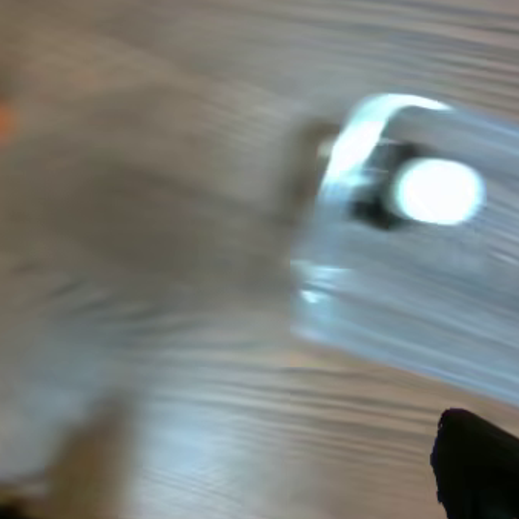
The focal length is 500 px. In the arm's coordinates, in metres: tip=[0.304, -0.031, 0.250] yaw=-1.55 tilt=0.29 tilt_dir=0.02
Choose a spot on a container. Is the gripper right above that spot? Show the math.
Container: pixel (515, 298)
Spot straight below the gripper: (193, 238)
Offset right in the picture: about 0.232 m
Offset up in the picture: about -0.041 m
Picture right, in the arm's axes = (cos(yaw), sin(yaw)) = (cos(-1.55), sin(-1.55)) = (0.021, -1.000)
Picture up, in the arm's axes = (-sin(yaw), cos(yaw)) = (1.000, 0.021)
Move = offset right * picture right + offset up * picture up = 0.232 * (0.021, -1.000) + (-0.041) * (1.000, 0.021) = (-0.036, -0.233) m
New position = tip + move = (0.304, -0.031) + (-0.036, -0.233) = (0.268, -0.264) m
Length of the move = sqrt((-0.036)^2 + (-0.233)^2) = 0.236 m
Lined up (within 0.02 m)? 0.236 >= 0.02, so no
